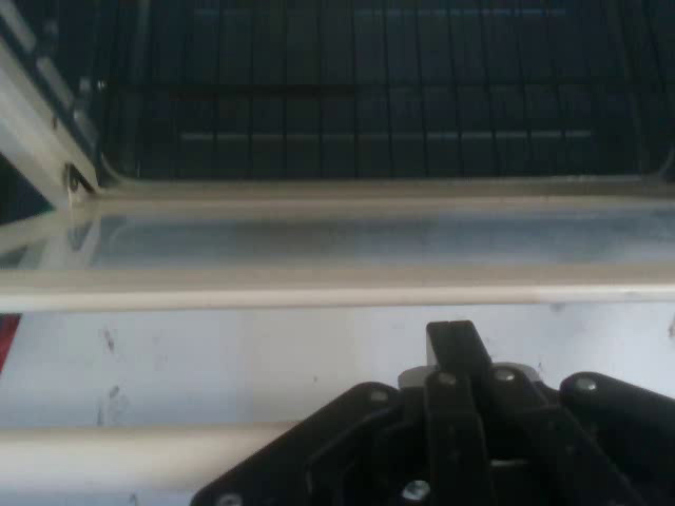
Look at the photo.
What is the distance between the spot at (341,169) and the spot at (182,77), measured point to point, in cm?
Approximately 13.1 centimetres.

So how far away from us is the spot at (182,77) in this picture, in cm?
Approximately 45.5 centimetres.

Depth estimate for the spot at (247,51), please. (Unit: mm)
Approximately 462 millimetres.

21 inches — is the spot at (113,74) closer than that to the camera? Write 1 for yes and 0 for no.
1

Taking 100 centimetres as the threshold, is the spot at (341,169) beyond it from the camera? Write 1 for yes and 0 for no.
0

